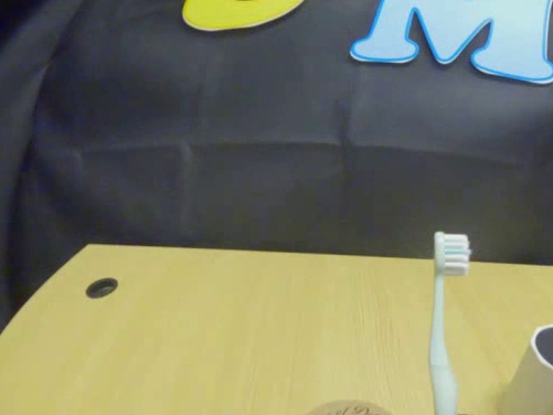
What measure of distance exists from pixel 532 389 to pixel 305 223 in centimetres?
60.4

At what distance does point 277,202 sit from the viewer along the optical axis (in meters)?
0.771

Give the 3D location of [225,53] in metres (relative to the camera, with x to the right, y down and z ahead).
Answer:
(-0.164, -0.398, 0.748)

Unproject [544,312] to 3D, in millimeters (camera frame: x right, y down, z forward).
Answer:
(395, 177, 388)

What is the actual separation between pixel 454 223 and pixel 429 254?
96 millimetres

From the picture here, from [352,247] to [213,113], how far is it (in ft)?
1.552

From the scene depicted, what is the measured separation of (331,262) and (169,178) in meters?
0.465

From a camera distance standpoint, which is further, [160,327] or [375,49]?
[375,49]

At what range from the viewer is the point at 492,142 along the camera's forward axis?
0.618 metres

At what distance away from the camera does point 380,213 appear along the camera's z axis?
718 millimetres

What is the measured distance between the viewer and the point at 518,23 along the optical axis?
0.524 metres

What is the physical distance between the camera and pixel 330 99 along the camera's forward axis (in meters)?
0.705

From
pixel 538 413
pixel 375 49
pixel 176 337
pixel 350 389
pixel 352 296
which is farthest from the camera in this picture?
pixel 375 49

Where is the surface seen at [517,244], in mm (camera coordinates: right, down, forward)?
(536, 83, 647)

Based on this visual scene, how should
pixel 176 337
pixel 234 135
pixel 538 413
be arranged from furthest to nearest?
1. pixel 234 135
2. pixel 176 337
3. pixel 538 413

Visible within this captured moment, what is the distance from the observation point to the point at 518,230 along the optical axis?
63.9 cm

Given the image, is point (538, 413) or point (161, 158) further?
point (161, 158)

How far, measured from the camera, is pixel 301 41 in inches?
27.59

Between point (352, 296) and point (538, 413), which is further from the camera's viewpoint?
point (352, 296)

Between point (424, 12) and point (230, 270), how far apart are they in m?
0.678

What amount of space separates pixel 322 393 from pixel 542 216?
0.662m

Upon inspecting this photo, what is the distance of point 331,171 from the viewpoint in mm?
728

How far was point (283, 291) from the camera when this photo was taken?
510 millimetres
